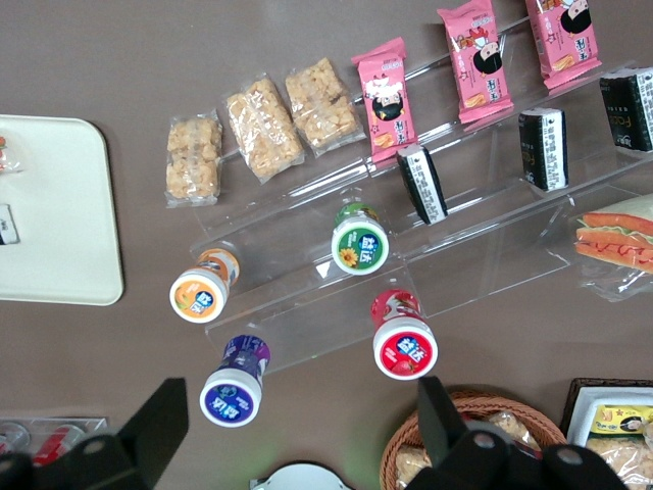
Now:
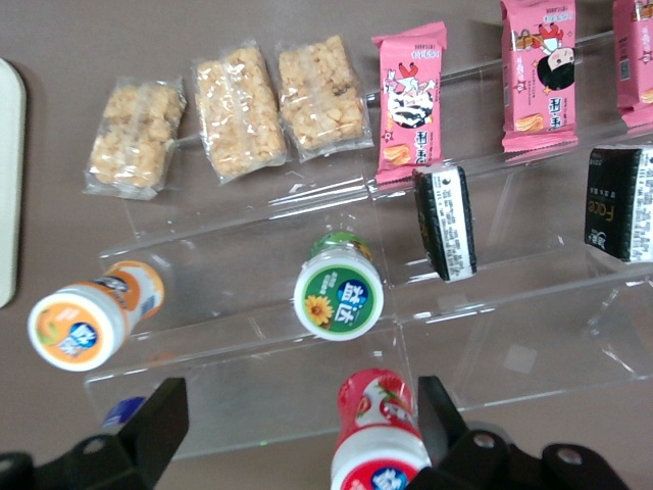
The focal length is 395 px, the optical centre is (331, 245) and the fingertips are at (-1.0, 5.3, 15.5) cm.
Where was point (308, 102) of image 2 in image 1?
[313, 114]
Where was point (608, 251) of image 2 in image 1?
[536, 185]
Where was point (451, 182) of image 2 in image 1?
[420, 159]
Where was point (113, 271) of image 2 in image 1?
[205, 257]
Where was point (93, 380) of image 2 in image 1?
[210, 328]
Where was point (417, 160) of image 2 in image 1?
[399, 142]
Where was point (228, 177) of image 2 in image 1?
[265, 178]
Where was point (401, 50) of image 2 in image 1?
[373, 66]
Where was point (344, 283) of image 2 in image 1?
[362, 237]
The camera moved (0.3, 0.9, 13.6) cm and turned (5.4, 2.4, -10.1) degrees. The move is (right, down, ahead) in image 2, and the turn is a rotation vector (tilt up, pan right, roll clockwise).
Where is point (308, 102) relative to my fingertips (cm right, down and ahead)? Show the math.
In image 1: (313, 114)
Lens distortion: small
Corrected for the turn = (313, 114) rotated by (-5.4, -2.4, 10.1) degrees = (317, 151)
Parallax in y = 151 - 102 = 49 px
Pixels from centre = 151 - 245 = -94 px
Depth = (focal length × move down - pixels from centre × move ahead) / parallax = (395 × 0.9 - (-94) × 13.6) / 49 = (355.5 - (-1278.4)) / 49 = 1633.9 / 49 = 33.3 cm
Right of the camera = (x - centre x) × depth / focal length = (308 - 331) × 33.3 / 395 = -1.9 cm
Down from the camera = (y - centre y) × depth / focal length = (102 - 245) × 33.3 / 395 = -12.1 cm
Offset = (right, down, depth) - fingertips = (-1.9, -12.1, 33.3) - (-1.0, 5.3, 15.5) = (-0.9, -17.4, 17.8) cm
Between the fingers? no
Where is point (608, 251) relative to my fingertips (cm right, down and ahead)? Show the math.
In image 1: (536, 185)
Lens distortion: small
Corrected for the turn = (536, 185) rotated by (-5.4, -2.4, 10.1) degrees = (518, 258)
Parallax in x = 518 - 608 = -90 px
Pixels from centre = 518 - 331 = 187 px
Depth = (focal length × move right - pixels from centre × move ahead) / parallax = (395 × 0.3 - 187 × 13.6) / (-90) = (118.5 - 2543.2) / (-90) = -2424.7 / (-90) = 26.9 cm
Right of the camera ≈ 19.2 cm
Down from the camera ≈ 0.4 cm
Offset = (right, down, depth) - fingertips = (19.2, 0.4, 26.9) - (-1.0, 5.3, 15.5) = (20.2, -4.9, 11.4) cm
Between the fingers? no
